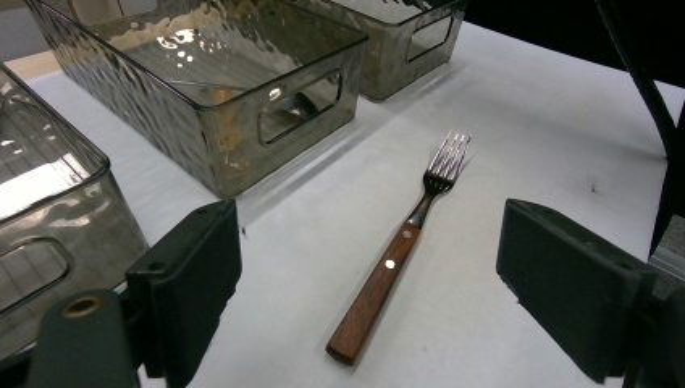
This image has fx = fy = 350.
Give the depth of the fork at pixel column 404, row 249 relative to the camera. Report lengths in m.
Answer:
0.219 m.
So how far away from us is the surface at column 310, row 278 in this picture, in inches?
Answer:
8.3 in.
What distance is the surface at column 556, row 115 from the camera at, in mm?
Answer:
361 mm.
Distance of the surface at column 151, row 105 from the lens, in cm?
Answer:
23.6 cm.
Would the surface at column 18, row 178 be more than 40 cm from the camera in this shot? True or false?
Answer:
False.
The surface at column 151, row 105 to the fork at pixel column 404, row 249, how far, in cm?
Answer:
19.4 cm.
